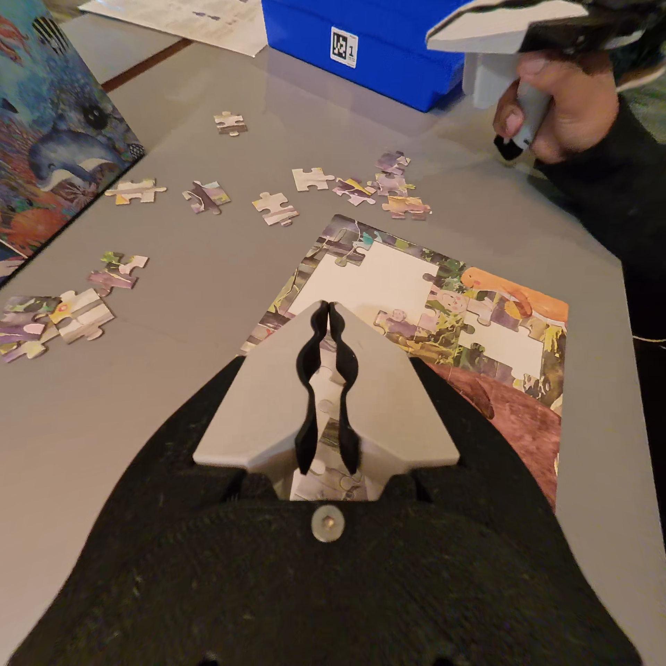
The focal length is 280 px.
Prompt: What's the as-the-crow-flies distance from the blue bin @ (360,47) to the partly built jigsaw board @ (504,414)?
(A) 44.9 cm
(B) 31.6 cm
(C) 63.8 cm
Response: (A)

Prompt: From the viewpoint of this shot, is the blue bin @ (360,47) under 59 cm away?
(A) No
(B) Yes
Response: (B)

Prompt: Let me know whether the spot at (383,118) is farther from the camera than 60 cm.
(A) No
(B) Yes
Response: (A)

Prompt: What distance is there between the spot at (349,404) and the spot at (28,204)?
(A) 28.8 cm
(B) 19.5 cm
Response: (A)

Prompt: The spot at (179,28): how much farther than the partly built jigsaw board @ (504,414)?
(A) 11.2 cm
(B) 45.7 cm
(C) 22.6 cm
Response: (C)

